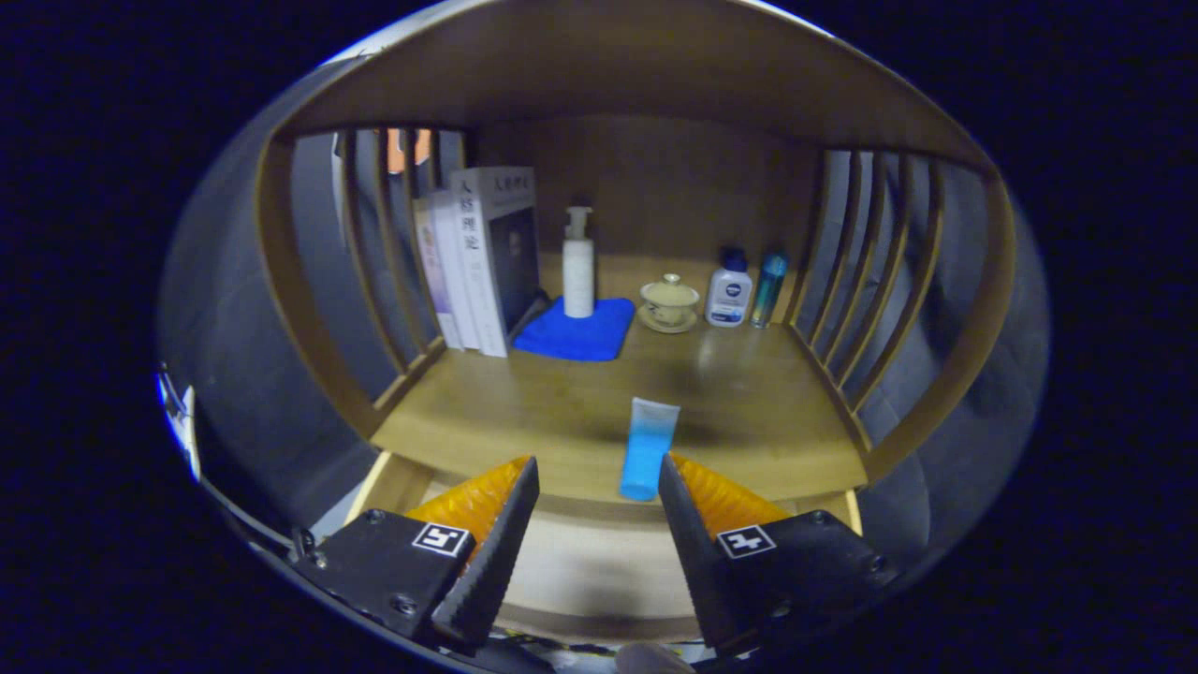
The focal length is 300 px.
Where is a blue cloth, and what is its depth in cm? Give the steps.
Pixel: (567, 338)
Opposite edges: (523, 329), (627, 329)
Size in the image = 627 − 523 = 104 px
Actual size ≈ 14.1 cm
Distance = focal length × actual size ÷ size in the image = 300 × 14.1 ÷ 104 = 40.7 cm
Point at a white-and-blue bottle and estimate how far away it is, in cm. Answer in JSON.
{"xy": [730, 291], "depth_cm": 41.4}
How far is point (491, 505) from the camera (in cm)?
9.2
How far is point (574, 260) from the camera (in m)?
0.407
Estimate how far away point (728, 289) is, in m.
0.413
